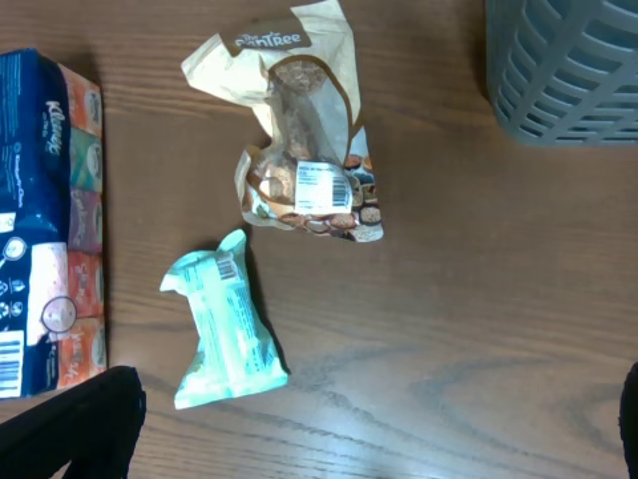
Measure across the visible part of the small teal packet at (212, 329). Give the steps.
Actual span ~ 11.8 cm
Opposite edges: (190, 252), (232, 396)
Apparent span = sqrt((232 - 190)**2 + (396 - 252)**2) = 150 px
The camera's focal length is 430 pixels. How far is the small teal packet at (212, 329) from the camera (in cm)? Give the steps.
Distance from the camera = focal length * actual span / apparent span = 430 * 11.8 / 150 = 33.8 cm
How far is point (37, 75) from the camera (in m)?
0.334
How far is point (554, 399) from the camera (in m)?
0.332
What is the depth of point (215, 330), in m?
0.322
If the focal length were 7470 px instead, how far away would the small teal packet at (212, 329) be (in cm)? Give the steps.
Distance from the camera = focal length * actual span / apparent span = 7470 * 11.8 / 150 = 587.6 cm
